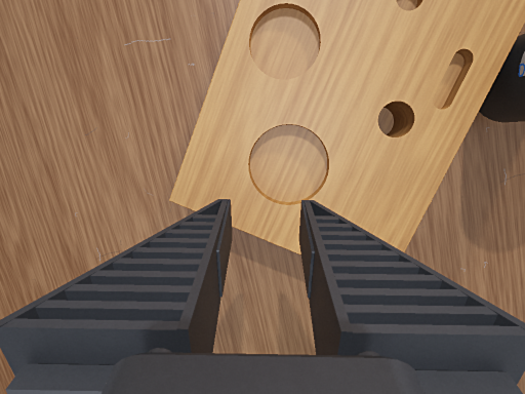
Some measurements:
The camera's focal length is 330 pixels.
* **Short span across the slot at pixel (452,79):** 11 mm
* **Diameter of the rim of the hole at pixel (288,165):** 49 mm
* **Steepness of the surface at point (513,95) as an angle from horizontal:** 90°
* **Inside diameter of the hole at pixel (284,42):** 41 mm
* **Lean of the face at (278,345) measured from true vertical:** 90°
